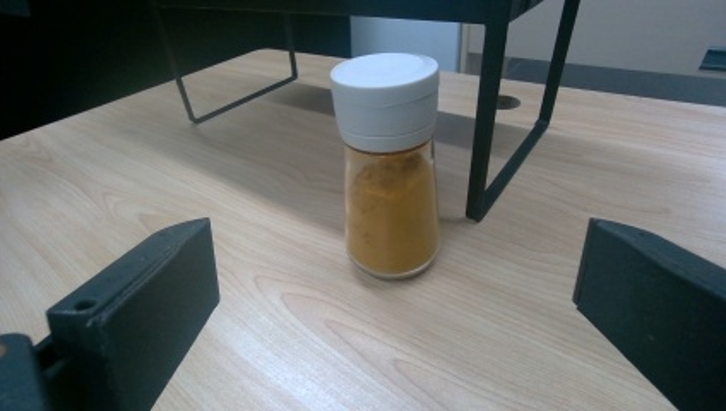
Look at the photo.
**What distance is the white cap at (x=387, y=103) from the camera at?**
19.8 cm

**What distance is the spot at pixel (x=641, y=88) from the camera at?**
139.6 cm

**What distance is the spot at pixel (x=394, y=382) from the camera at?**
21.9 cm

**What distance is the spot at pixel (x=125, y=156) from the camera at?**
48.2 cm

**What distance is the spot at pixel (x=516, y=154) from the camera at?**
40.8 cm

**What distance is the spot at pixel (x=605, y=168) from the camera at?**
38.1 cm

